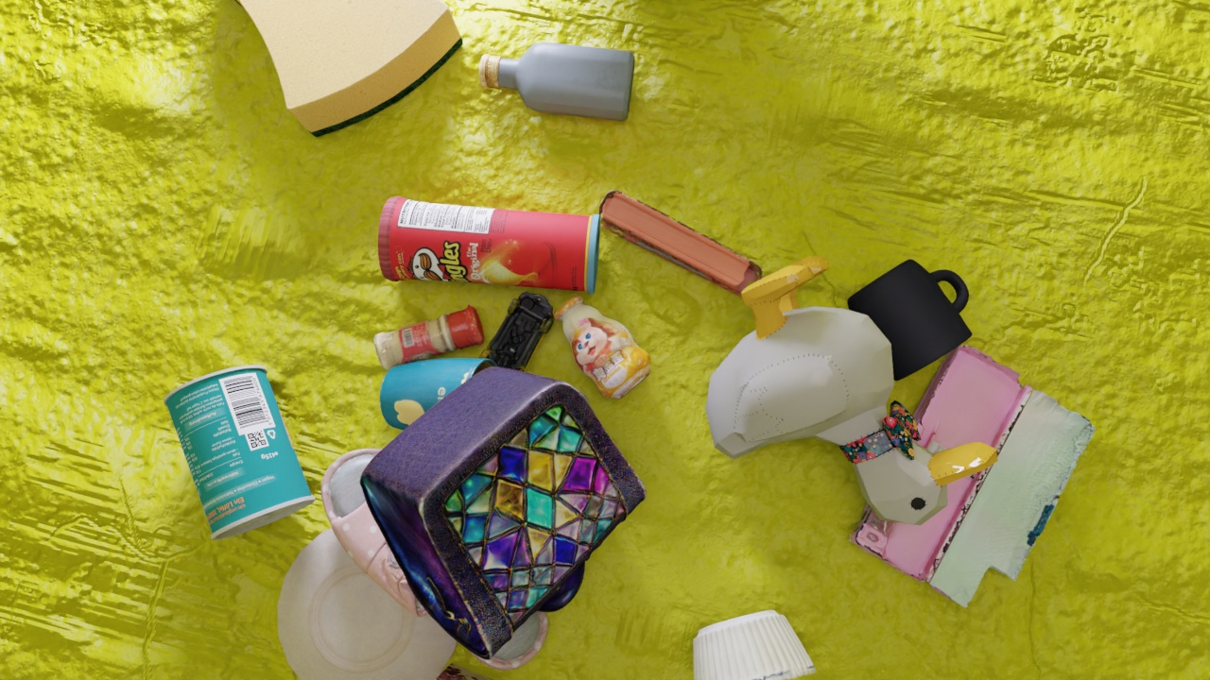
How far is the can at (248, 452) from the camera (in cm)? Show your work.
Opposite edges: (212, 373), (265, 524)
Real size ≈ 15.9 cm
Size in the image = sqrt((265 - 212)^2 + (524 - 373)^2) = 160 px
Focal length ≈ 870 px
Depth = focal length * real size / size in the image = 870 * 15.9 / 160 = 86.5 cm
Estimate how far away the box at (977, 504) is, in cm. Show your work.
Opposite edges: (1017, 374), (905, 573)
Real size ≈ 22.6 cm
Size in the image = sqrt((1017 - 905)^2 + (573 - 374)^2) = 228 px
Depth = focal length * real size / size in the image = 870 * 22.6 / 228 = 86.2 cm
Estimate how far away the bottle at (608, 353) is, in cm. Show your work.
Opposite edges: (564, 303), (636, 385)
Real size ≈ 11.0 cm
Size in the image = sqrt((636 - 564)^2 + (385 - 303)^2) = 109 px
Depth = focal length * real size / size in the image = 870 * 11.0 / 109 = 87.8 cm
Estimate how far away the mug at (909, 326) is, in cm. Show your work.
Opposite edges: (882, 334), (963, 282)
Real size ≈ 9.5 cm
Size in the image = sqrt((963 - 882)^2 + (334 - 282)^2) = 96 px
Depth = focal length * real size / size in the image = 870 * 9.5 / 96 = 86.1 cm
